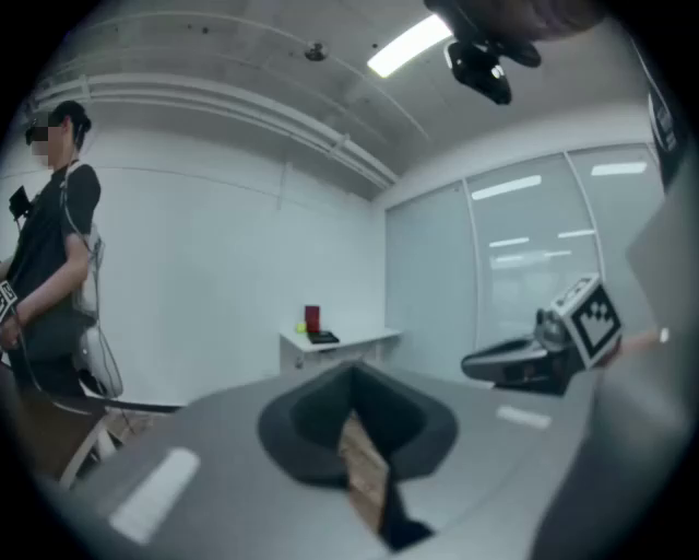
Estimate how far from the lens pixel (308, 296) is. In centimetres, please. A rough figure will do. 171 centimetres.
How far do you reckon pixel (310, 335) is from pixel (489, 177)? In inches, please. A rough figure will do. 90 inches.
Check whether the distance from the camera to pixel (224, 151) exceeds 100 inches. No.
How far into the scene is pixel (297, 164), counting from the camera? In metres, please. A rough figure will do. 1.68 metres.
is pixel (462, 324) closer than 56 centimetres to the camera No.
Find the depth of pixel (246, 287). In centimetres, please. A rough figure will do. 132 centimetres.
